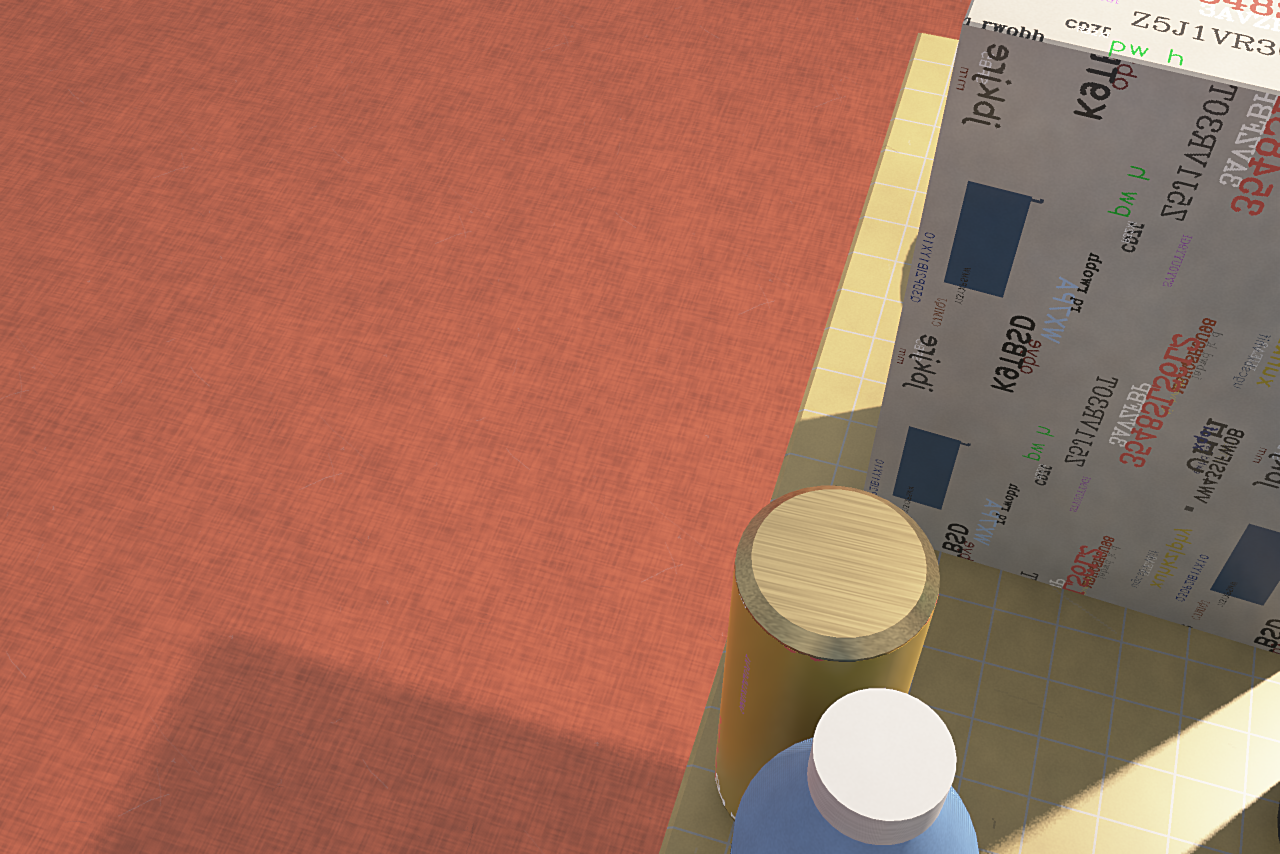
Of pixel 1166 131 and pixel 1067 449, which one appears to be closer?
pixel 1166 131

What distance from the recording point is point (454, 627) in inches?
58.79

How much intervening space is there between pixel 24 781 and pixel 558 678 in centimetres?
51.0

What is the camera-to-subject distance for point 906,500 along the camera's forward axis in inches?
20.65

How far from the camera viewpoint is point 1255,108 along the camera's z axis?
0.357 metres

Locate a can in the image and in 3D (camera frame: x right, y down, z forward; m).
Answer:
(817, 620), at (0.044, 0.048, 0.371)

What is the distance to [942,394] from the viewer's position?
47.5cm

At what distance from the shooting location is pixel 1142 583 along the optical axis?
1.681 feet

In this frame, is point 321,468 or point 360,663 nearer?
point 360,663

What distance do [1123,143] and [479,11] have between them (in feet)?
5.992

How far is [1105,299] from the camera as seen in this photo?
0.420m

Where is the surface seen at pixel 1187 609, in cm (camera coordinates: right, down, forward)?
(19.0, 6.3, 51.4)

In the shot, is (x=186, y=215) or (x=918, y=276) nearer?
(x=918, y=276)

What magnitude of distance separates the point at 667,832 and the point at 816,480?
150 millimetres

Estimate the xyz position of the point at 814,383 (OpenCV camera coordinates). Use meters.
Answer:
(0.069, -0.017, 0.589)

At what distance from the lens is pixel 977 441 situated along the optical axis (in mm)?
487

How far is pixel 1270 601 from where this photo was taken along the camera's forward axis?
0.495 m

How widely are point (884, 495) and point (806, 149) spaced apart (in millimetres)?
1453
